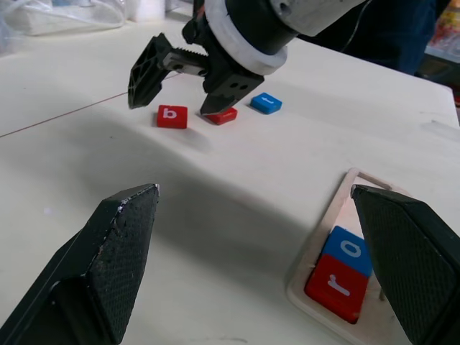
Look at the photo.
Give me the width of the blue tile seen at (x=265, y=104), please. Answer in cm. 3.5 cm
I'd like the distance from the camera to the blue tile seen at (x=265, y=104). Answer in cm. 35.1 cm
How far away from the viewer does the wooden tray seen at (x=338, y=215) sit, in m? 0.228 m
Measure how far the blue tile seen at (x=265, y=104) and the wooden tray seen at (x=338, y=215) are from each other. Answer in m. 0.176 m
